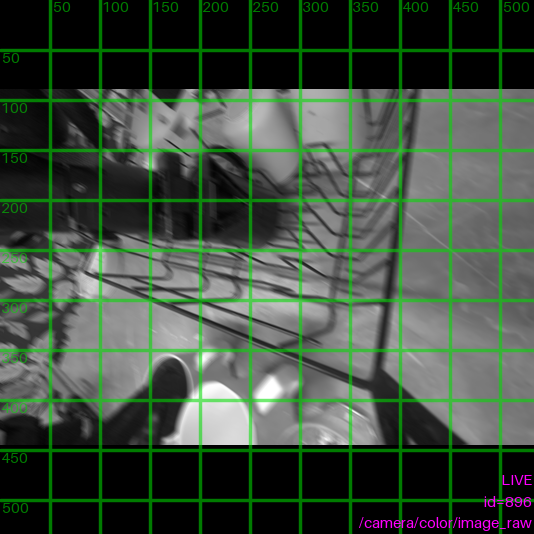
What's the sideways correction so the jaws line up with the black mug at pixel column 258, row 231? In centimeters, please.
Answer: left by 1.0
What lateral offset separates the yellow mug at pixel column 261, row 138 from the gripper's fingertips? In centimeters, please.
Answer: left by 0.7
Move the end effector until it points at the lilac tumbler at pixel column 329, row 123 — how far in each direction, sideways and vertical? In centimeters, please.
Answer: right by 6.5; up by 11.2
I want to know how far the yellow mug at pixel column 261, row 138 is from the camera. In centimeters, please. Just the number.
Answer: 24.1
